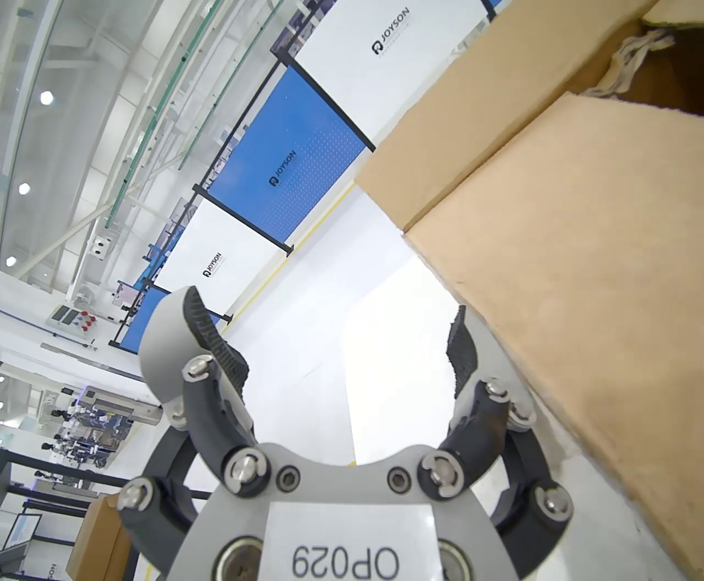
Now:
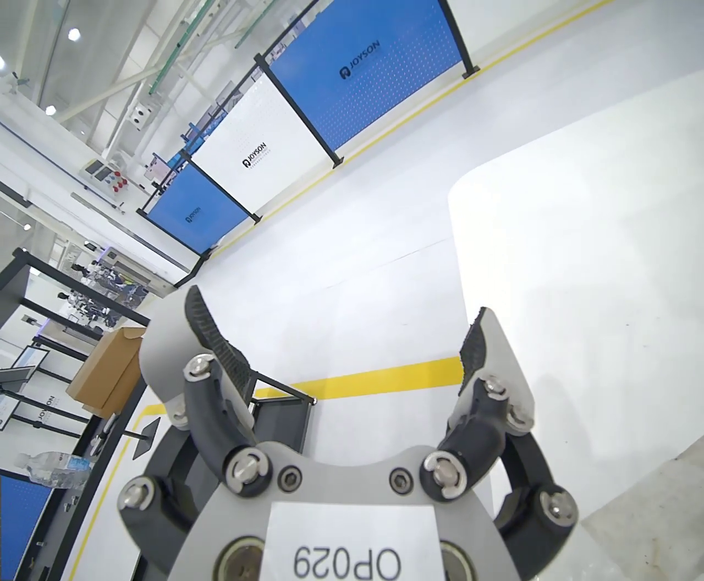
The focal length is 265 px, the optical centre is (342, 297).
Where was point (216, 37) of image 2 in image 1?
[159, 164]
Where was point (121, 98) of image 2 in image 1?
[79, 236]
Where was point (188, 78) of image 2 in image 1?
[140, 206]
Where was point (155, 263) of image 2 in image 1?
[136, 390]
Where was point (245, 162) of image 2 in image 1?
[205, 272]
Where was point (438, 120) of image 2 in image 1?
[362, 198]
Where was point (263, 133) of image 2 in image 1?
[216, 244]
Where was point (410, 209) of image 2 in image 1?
[358, 282]
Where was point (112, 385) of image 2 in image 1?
[107, 558]
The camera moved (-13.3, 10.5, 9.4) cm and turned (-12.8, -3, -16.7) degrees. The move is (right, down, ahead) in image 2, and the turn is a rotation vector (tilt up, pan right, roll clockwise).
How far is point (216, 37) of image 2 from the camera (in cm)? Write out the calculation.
In image 1: (159, 164)
Lens distortion: too large to triangulate
Depth by eye ~ 687.9 cm
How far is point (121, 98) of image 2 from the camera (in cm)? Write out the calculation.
In image 1: (79, 236)
Lens distortion: too large to triangulate
Depth by eye ~ 613.0 cm
